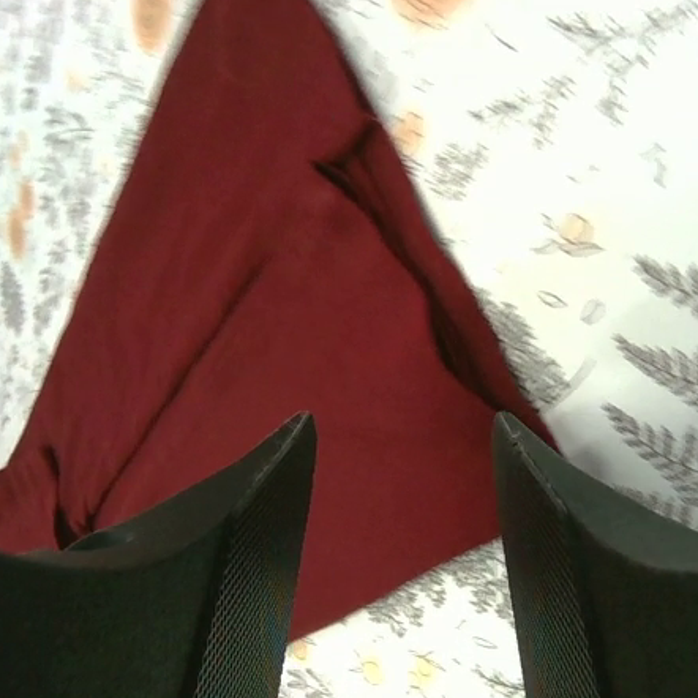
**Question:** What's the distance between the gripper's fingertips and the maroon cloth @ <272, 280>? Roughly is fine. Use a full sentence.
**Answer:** The distance separating the maroon cloth @ <272, 280> from the fingertips is 11cm.

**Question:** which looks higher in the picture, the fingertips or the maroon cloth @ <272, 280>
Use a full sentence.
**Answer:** The maroon cloth @ <272, 280> is higher in the picture.

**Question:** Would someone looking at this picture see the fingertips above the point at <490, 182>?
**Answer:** No.

